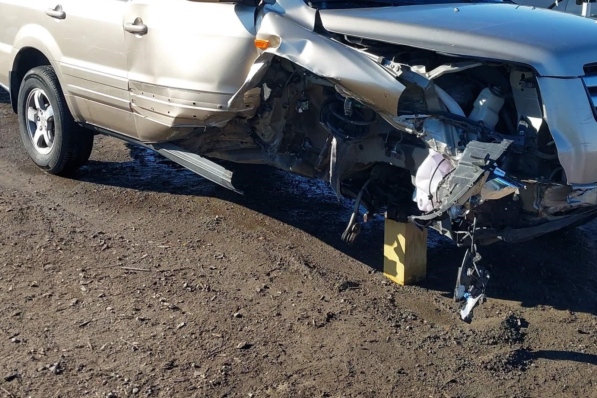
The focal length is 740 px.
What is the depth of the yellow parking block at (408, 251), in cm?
416.8
